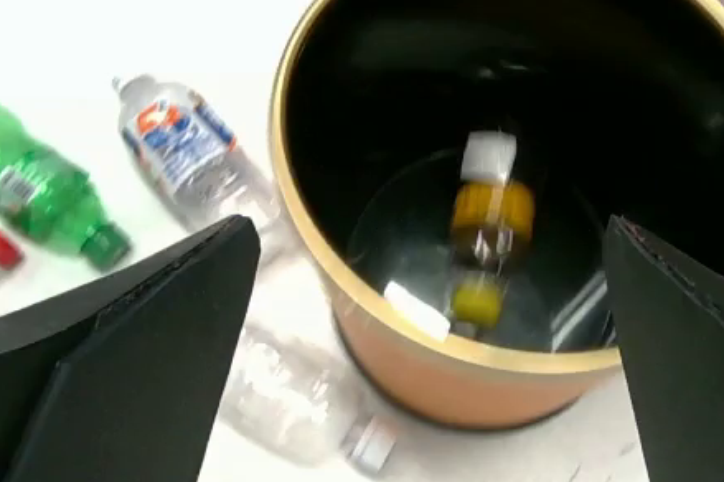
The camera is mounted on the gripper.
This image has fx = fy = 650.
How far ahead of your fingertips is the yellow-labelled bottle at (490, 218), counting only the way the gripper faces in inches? 6.2 inches.
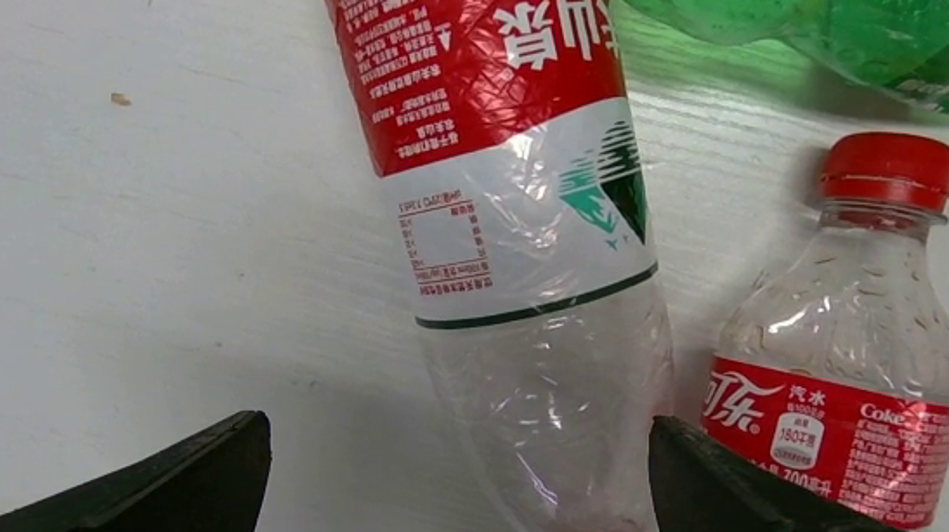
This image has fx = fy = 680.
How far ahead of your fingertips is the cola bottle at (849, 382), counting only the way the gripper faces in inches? 0.6 inches.
